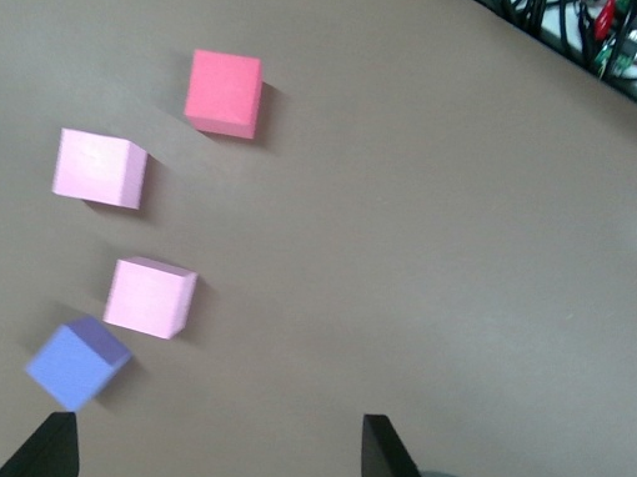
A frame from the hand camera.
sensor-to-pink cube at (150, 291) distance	17 inches
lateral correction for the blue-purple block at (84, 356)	Left
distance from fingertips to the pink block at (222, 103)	13 inches
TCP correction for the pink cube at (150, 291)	3 inches left and 0 inches up
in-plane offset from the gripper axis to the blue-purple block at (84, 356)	6 inches left and 2 inches down
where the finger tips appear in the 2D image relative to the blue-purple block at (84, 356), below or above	Below
